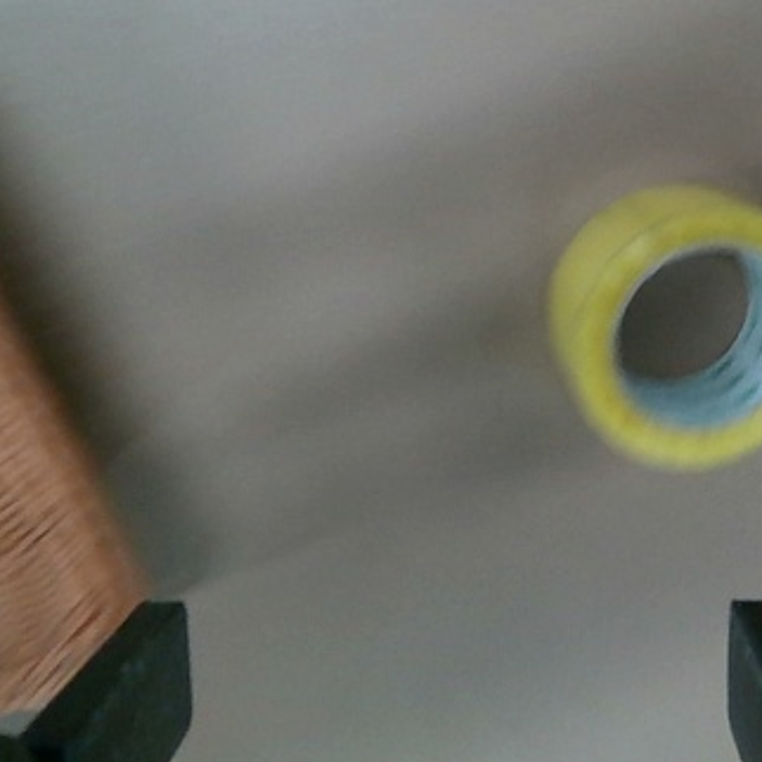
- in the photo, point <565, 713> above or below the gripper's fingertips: below
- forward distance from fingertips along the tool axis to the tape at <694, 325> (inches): 9.6
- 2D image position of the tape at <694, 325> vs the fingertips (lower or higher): higher
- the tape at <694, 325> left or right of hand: right
